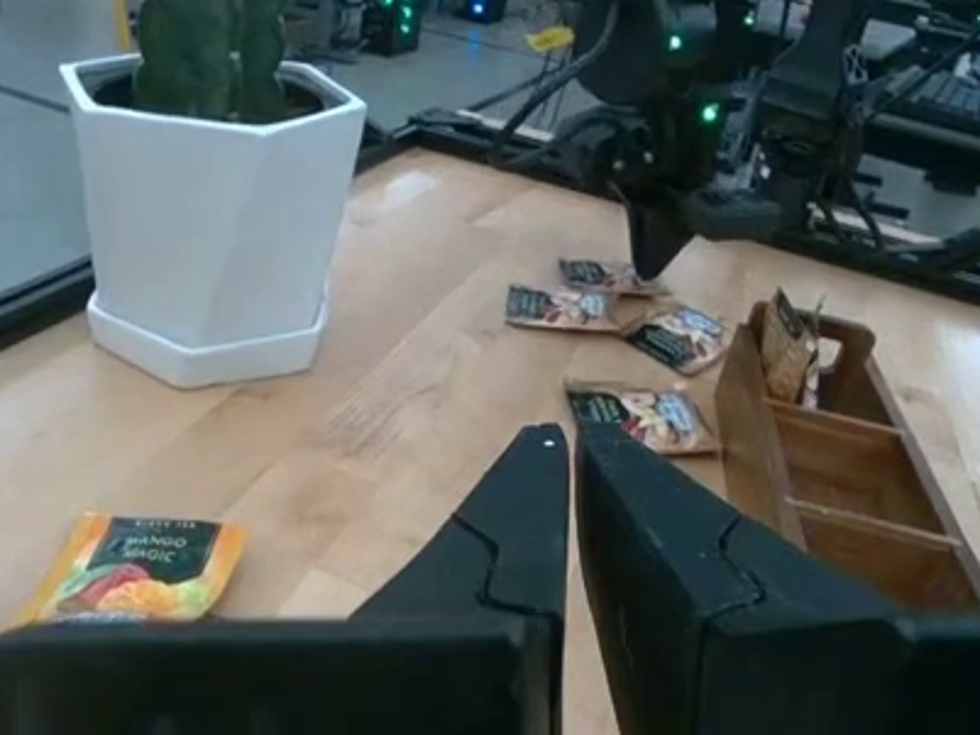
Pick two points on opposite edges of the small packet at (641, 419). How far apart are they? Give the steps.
True size: about 7.1 cm
Endpoints: (574, 410), (704, 428)
Size in the image = sqrt((704 - 574)^2 + (428 - 410)^2) = 131 px
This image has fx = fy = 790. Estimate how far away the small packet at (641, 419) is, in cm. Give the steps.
Distance = focal length * true size / size in the image = 790 * 7.1 / 131 = 42.8 cm
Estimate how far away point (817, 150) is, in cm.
65.2
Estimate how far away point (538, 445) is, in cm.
9.5
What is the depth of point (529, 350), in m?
0.49
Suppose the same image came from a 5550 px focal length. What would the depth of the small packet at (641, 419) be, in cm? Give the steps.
Distance = focal length * true size / size in the image = 5550 * 7.1 / 131 = 300.8 cm
